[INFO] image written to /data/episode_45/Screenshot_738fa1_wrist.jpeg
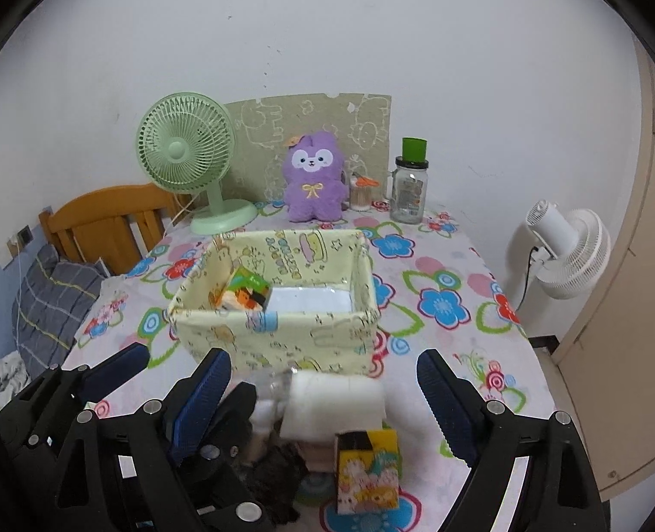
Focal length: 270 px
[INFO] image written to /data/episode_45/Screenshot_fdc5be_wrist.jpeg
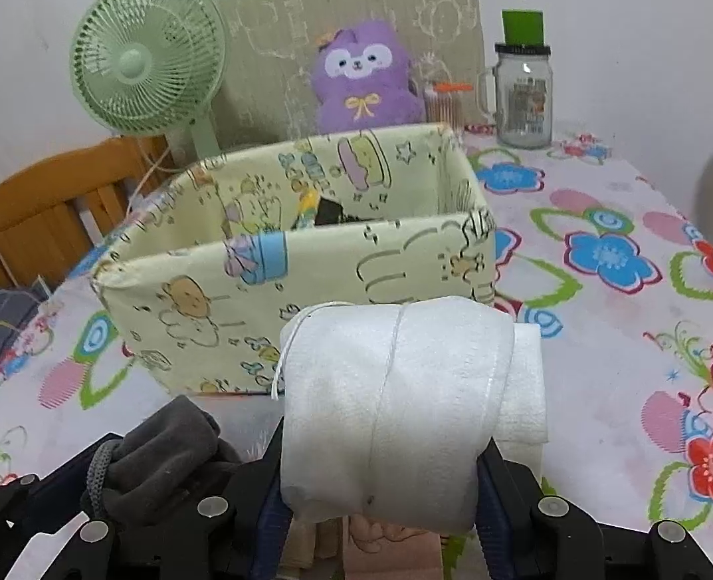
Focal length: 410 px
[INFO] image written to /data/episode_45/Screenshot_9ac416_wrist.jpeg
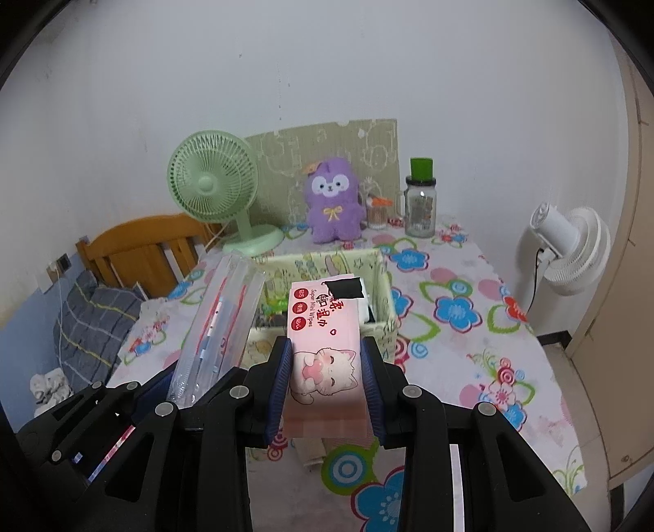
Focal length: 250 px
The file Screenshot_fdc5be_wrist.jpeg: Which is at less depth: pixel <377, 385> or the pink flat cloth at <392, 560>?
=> I'd say pixel <377, 385>.
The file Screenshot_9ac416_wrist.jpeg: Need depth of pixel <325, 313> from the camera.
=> It's about 13.4 cm away.
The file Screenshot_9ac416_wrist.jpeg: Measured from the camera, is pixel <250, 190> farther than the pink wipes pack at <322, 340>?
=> Yes
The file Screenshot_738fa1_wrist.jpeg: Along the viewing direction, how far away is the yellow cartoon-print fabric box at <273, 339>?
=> About 22.4 cm.
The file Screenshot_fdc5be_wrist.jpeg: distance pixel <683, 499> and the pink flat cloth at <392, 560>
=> Somewhere around 13.8 cm.
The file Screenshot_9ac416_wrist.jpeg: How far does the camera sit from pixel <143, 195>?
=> Its depth is about 70.5 cm.
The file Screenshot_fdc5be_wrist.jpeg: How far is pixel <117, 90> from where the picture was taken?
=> It's about 39.3 cm away.
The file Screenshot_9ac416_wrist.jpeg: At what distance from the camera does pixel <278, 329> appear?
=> It's 24.1 cm away.
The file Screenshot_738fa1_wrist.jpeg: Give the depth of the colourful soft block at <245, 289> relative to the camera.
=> That's 32.2 cm.
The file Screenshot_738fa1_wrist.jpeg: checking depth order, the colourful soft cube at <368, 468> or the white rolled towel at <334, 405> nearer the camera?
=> The colourful soft cube.
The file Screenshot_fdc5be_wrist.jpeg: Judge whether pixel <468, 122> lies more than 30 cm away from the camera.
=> Yes
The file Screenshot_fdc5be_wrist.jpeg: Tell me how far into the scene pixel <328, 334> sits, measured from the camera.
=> Around 11.3 cm.
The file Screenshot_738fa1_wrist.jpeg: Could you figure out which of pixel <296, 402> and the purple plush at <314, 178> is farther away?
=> The farther one is the purple plush at <314, 178>.
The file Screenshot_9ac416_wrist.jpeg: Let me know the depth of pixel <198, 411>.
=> About 7.0 cm from the camera.
